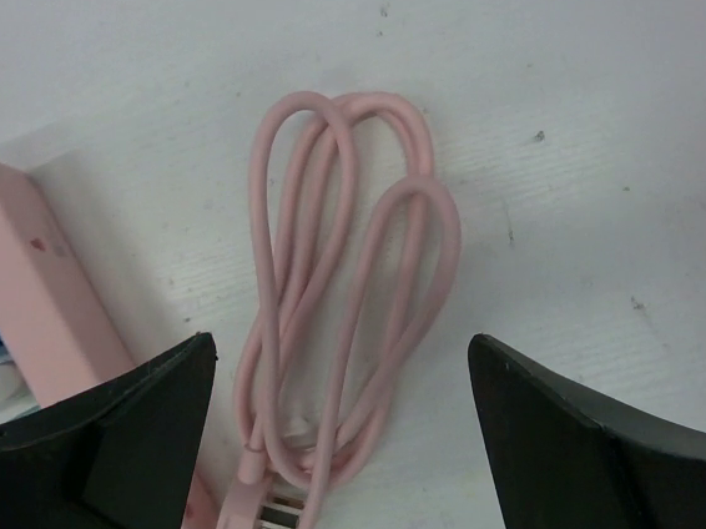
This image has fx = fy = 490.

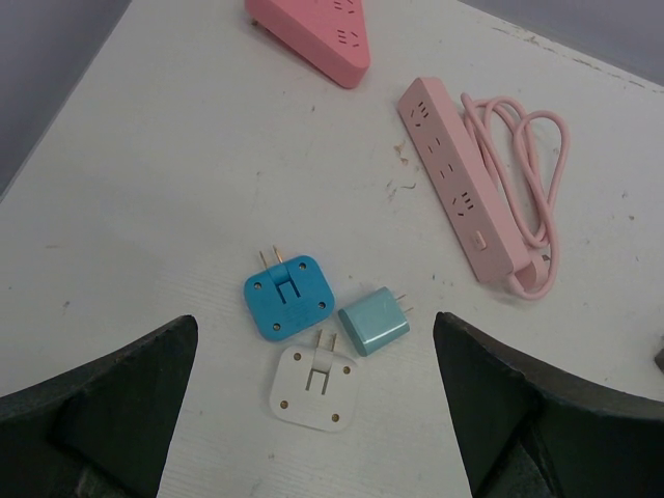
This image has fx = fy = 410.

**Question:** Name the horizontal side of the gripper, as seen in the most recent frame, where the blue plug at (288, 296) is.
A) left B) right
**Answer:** A

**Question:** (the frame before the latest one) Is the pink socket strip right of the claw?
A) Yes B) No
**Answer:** B

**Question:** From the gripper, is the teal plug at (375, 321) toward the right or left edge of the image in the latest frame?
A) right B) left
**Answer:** A

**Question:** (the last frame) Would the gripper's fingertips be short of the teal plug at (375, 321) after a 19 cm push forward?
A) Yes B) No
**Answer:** B

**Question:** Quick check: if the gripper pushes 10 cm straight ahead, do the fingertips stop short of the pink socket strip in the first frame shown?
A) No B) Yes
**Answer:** A

